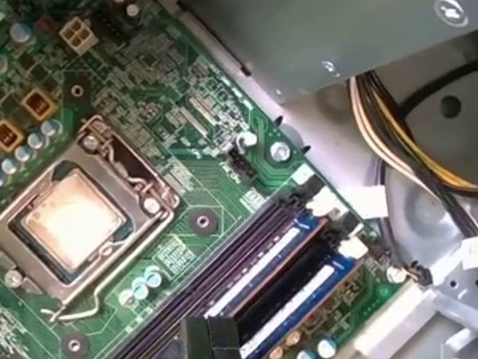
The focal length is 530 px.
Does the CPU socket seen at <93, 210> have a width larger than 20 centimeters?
nope
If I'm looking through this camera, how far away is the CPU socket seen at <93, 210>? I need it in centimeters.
about 21.4 centimeters
